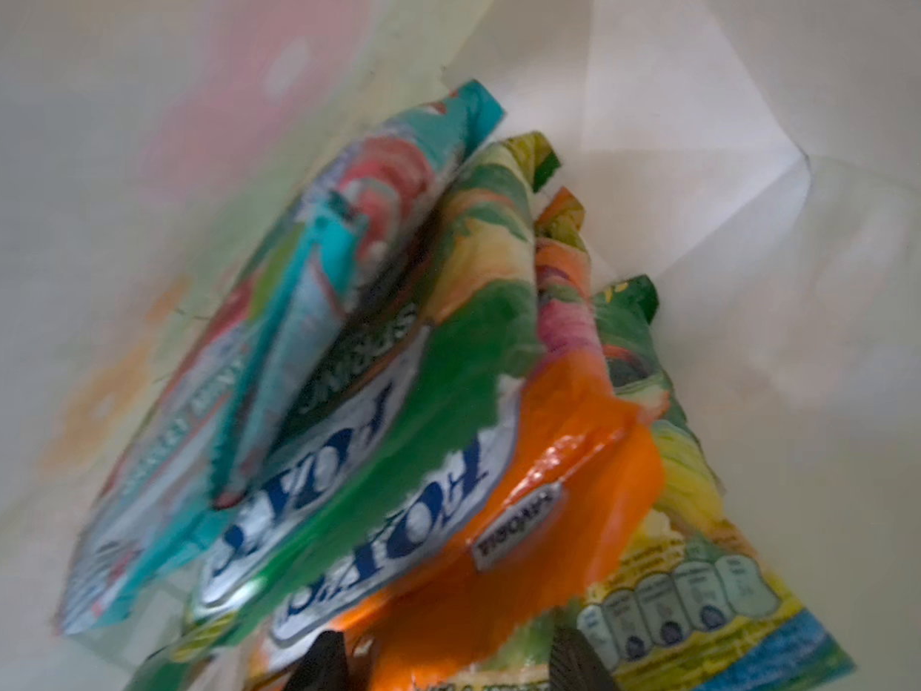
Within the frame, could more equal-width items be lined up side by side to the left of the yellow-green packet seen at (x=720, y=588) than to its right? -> yes
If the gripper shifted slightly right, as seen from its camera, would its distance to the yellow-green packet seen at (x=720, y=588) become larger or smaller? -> smaller
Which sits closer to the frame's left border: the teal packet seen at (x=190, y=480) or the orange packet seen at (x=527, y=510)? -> the teal packet
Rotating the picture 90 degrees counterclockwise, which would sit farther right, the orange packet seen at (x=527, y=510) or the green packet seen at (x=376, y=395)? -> the orange packet
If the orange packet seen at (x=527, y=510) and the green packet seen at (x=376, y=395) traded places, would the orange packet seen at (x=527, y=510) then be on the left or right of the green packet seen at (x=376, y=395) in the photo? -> left
